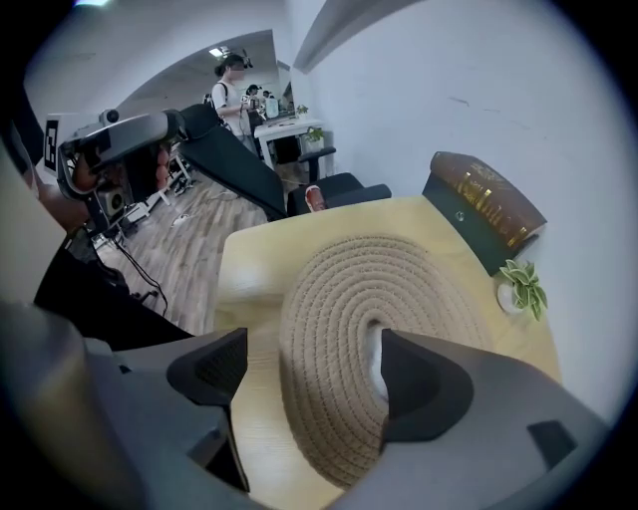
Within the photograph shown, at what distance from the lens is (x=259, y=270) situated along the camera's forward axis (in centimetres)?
23.7

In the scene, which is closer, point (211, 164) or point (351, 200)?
point (211, 164)

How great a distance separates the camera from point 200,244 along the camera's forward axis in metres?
1.328

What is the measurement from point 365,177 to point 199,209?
2.107m

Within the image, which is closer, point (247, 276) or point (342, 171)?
point (247, 276)

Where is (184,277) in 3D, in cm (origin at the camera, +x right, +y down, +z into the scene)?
(-119.7, 18.2, 110.7)

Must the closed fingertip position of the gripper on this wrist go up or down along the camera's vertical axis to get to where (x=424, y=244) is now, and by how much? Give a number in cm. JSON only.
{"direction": "up", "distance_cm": 7.6}

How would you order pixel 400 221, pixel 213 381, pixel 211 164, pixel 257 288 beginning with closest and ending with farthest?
pixel 213 381
pixel 257 288
pixel 400 221
pixel 211 164

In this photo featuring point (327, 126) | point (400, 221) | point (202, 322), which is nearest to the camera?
point (400, 221)

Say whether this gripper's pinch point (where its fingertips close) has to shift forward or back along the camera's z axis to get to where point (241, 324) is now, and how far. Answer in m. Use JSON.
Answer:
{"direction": "forward", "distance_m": 0.083}

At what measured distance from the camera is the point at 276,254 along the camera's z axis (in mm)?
252

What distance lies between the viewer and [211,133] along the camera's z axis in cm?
40.4

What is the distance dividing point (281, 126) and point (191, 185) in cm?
251.9

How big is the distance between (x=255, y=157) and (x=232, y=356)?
854 millimetres

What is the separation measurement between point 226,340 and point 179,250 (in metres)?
1.910

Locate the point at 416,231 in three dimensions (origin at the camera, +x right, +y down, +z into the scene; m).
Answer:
(0.185, -0.048, 0.251)

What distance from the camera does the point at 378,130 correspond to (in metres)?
0.553

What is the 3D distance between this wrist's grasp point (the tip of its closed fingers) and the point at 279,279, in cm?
13.0

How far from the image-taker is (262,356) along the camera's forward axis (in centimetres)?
16.5

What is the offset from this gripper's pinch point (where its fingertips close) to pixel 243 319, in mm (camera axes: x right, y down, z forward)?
(-97, 35, 88)

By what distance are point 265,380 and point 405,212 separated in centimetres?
36.9

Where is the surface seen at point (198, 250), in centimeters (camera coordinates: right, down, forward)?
(-117.6, -6.8, 128.1)

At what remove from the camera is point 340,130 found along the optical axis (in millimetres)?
921

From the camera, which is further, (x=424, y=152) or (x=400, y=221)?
(x=424, y=152)

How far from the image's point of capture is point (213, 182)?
218.3 centimetres

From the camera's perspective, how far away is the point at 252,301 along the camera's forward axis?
0.208 m

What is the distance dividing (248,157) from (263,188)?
213 millimetres
